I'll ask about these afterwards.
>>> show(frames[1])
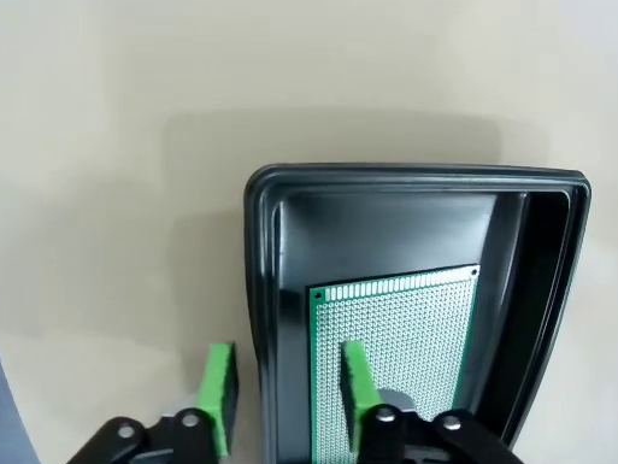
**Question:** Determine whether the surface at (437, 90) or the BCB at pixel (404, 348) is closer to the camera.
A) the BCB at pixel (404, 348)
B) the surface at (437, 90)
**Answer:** B)

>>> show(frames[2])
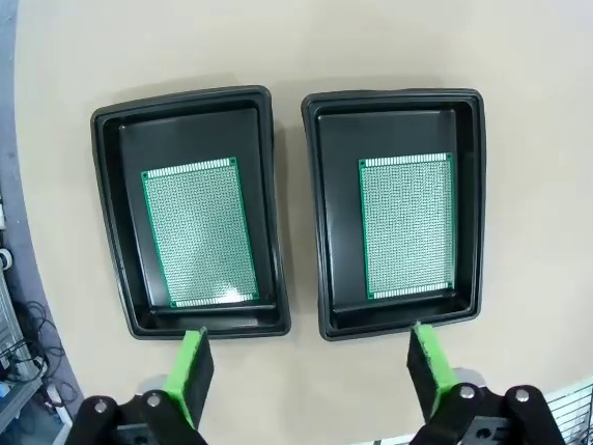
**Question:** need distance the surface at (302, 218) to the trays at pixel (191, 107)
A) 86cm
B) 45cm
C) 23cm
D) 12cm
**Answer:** D)

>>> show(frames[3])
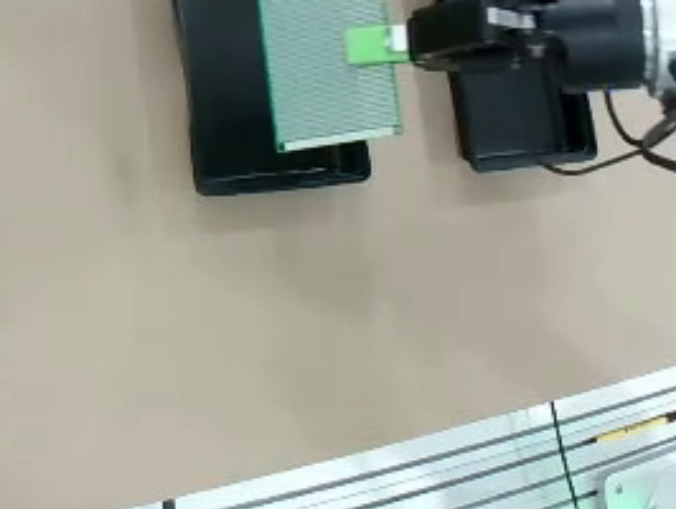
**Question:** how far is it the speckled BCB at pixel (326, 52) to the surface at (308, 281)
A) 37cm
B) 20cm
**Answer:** B)

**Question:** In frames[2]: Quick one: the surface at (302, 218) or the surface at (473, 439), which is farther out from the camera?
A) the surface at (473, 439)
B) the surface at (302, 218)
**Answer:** B)

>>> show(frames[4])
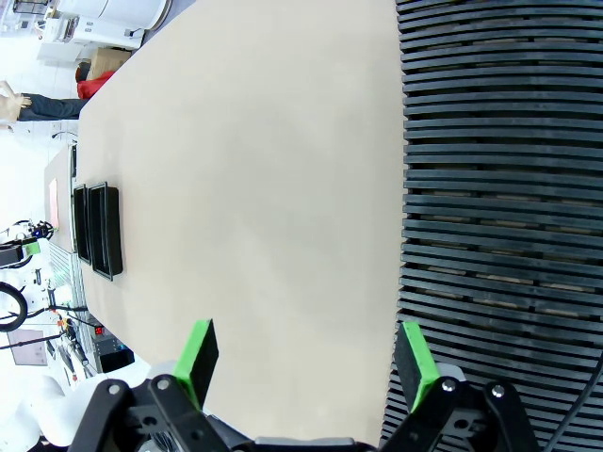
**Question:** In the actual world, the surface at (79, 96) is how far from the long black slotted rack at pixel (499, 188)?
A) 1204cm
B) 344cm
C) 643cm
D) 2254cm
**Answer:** B)

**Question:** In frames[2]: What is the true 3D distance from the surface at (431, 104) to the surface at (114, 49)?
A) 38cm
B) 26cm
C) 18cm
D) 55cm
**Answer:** B)

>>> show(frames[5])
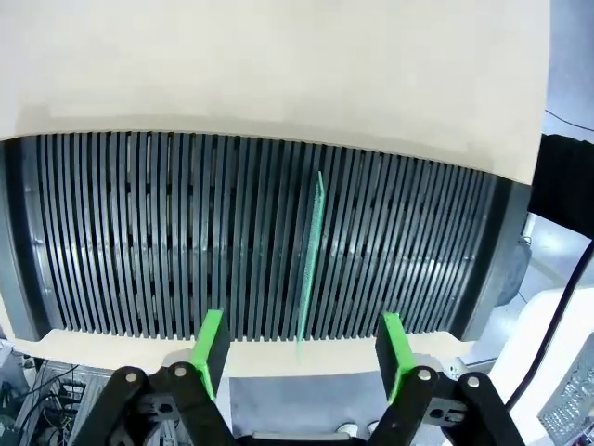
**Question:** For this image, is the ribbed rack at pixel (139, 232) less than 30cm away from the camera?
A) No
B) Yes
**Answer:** B)

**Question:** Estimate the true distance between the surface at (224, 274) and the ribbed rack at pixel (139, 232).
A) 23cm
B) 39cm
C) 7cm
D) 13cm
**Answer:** C)

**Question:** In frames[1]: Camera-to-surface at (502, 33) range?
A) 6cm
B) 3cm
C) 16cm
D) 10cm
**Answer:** C)

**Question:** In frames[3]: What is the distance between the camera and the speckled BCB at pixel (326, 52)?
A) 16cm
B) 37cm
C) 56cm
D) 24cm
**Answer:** C)

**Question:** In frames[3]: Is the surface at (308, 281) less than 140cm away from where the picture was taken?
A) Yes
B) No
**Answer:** A)

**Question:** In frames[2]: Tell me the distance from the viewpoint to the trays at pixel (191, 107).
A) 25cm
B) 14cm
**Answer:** A)

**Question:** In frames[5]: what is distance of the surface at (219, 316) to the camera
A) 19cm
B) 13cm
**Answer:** B)

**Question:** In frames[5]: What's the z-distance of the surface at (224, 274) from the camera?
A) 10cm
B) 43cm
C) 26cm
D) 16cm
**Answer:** C)

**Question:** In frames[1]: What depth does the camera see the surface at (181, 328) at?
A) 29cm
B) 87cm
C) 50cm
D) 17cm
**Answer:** D)

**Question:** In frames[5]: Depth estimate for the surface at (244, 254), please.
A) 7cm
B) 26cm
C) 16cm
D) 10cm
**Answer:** B)

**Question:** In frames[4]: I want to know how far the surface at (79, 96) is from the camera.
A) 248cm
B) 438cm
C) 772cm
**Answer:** A)

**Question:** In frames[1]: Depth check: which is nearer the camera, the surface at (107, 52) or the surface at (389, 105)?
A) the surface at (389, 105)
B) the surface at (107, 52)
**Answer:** B)

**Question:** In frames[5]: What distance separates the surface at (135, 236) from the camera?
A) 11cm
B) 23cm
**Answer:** B)

